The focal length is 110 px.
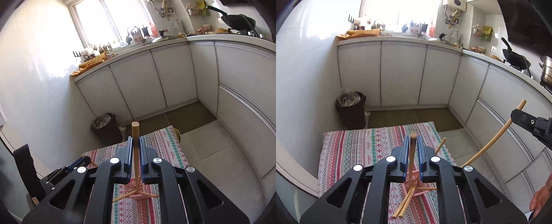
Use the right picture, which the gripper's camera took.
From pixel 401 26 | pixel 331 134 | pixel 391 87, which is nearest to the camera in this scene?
pixel 331 134

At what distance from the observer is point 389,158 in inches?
3.12

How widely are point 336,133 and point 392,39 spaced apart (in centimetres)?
78.3

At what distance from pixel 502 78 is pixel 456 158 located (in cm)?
72.0

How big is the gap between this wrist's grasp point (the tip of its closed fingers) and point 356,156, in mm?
368

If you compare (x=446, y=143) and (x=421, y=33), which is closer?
(x=446, y=143)

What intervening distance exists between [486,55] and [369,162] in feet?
5.618

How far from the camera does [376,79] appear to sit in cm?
89.2

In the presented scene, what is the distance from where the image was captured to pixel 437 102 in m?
1.247

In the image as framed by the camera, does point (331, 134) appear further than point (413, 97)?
No

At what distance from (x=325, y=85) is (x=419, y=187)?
796mm

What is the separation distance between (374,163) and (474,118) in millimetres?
897

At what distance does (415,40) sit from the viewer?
75.2 cm

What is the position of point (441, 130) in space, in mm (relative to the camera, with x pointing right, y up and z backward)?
(269, -176, -1021)

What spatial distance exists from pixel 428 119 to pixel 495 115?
0.680 m

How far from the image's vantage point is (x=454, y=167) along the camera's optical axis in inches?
2.91

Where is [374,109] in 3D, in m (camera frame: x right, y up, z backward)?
(-0.430, 0.038, -1.085)

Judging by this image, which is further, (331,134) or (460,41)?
(460,41)

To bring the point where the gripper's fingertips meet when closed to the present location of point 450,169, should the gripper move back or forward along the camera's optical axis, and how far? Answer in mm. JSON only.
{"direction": "back", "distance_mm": 64}

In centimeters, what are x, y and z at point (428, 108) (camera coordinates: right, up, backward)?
(18.2, 4.7, -128.7)

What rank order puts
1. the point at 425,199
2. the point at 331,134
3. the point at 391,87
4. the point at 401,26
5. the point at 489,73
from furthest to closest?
1. the point at 401,26
2. the point at 391,87
3. the point at 489,73
4. the point at 331,134
5. the point at 425,199

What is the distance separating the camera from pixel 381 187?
0.165ft

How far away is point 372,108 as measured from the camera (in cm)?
107.9

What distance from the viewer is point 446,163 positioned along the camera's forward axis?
73 mm

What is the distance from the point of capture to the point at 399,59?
840 mm

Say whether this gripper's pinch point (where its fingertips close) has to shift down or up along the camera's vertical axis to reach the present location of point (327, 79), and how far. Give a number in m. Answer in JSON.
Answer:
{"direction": "up", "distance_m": 0.276}

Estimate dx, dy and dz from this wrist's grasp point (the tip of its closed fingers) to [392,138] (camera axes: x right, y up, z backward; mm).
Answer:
(-101, -86, -347)
